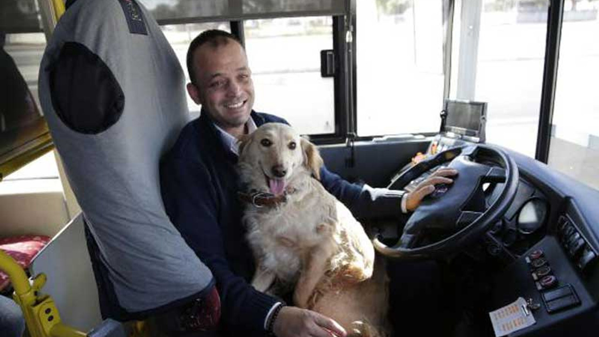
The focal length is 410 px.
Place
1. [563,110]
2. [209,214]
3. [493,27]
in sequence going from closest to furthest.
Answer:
[209,214]
[563,110]
[493,27]

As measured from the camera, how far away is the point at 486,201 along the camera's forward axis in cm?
146

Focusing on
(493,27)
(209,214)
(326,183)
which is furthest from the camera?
(493,27)

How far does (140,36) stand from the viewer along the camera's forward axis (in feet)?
4.06

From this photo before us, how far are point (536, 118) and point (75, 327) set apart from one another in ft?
8.56

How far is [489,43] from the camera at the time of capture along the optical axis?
9.57 ft

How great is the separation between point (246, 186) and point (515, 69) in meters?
2.18

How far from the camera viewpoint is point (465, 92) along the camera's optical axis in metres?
3.09

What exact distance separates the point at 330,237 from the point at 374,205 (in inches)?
12.3

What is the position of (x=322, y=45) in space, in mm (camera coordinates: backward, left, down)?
(-2910, -161, -873)

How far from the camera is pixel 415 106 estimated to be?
338 centimetres

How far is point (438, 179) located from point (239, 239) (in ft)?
2.50

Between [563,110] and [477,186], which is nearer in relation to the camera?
[477,186]

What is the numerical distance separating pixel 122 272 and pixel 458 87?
2.75 m

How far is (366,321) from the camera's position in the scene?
1.45 m

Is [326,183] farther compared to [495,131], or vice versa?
[495,131]

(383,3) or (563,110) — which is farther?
(383,3)

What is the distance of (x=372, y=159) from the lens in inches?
106

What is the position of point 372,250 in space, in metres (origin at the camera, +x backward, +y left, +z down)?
(-1.63, -0.29, 0.33)

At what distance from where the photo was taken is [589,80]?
221 centimetres

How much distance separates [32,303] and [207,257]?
1.91 ft

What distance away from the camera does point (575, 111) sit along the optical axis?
2.32m

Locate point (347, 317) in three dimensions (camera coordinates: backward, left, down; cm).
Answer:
(-145, -17, 53)
